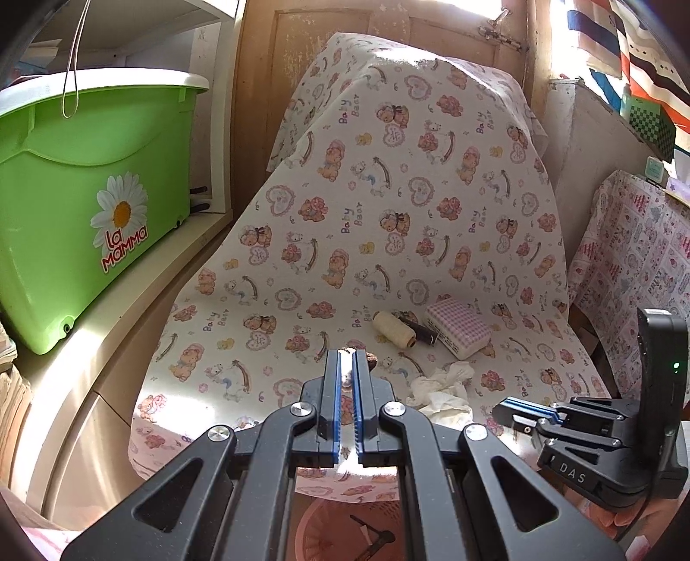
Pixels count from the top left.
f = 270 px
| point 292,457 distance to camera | 2.5 inches |
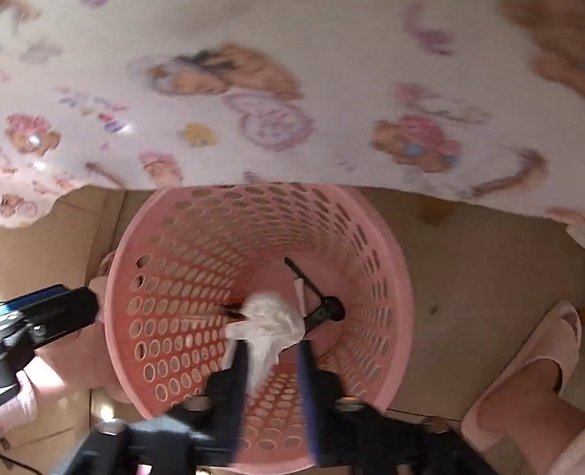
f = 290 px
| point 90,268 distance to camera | 16.7 inches |
